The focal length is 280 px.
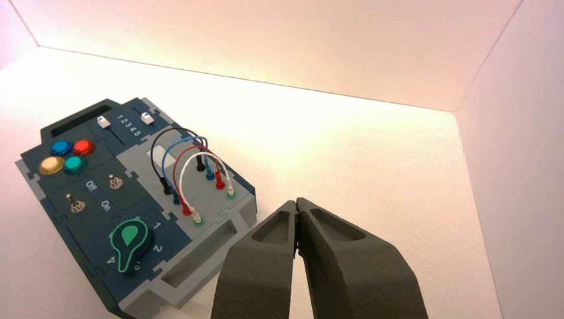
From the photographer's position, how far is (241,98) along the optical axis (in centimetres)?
66.1

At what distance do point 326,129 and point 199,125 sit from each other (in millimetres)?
270

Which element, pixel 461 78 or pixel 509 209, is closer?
pixel 509 209

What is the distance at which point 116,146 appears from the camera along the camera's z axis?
44.6cm

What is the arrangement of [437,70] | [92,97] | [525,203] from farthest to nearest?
[92,97], [437,70], [525,203]

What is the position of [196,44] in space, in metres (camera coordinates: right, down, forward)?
(-0.193, -0.279, 0.671)

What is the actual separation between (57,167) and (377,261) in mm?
487

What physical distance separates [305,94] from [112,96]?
0.456 meters

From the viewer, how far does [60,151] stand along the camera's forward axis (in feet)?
1.407

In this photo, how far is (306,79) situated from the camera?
0.668 meters

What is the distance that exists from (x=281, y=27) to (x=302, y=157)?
280 millimetres

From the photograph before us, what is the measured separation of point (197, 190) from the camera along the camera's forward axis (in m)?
0.396

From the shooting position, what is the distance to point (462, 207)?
0.484 meters

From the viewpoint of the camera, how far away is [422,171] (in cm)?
53.2

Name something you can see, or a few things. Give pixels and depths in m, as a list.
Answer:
- top slider [148,119]: 0.472 m

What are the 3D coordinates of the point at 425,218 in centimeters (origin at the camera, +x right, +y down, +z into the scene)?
(24.6, 9.6, 47.0)

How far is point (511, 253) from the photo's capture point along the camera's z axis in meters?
0.386

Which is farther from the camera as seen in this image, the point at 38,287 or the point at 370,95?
the point at 370,95
